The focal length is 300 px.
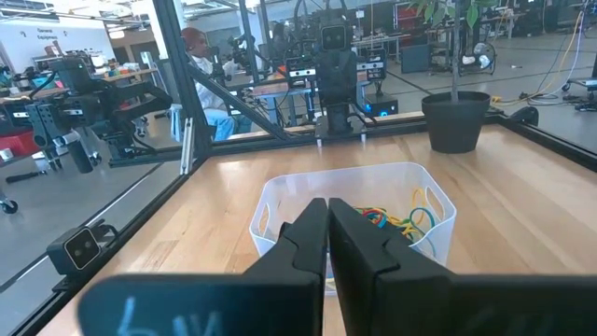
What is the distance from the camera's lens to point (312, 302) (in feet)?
0.117

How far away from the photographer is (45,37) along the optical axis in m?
3.423

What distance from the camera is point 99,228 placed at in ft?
1.457

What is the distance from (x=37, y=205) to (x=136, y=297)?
12.063 ft

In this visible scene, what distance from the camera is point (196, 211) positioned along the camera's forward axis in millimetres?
527

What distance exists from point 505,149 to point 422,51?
360.5 cm

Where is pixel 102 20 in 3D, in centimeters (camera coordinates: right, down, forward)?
(-237.3, -179.2, 364.6)

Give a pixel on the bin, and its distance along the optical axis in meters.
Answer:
(281,200), 0.403 meters

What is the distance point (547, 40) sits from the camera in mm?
4114

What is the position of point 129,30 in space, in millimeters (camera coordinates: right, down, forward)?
(-2112, -1723, 3770)

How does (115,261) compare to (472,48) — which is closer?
(115,261)

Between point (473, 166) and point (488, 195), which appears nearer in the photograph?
point (488, 195)

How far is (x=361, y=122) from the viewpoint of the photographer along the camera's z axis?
76.7cm

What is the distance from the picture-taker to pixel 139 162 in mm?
830

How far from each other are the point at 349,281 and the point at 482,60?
492.3 centimetres

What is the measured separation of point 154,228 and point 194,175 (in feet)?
0.733

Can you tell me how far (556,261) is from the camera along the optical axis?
303 mm

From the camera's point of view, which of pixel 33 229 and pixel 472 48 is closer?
pixel 33 229
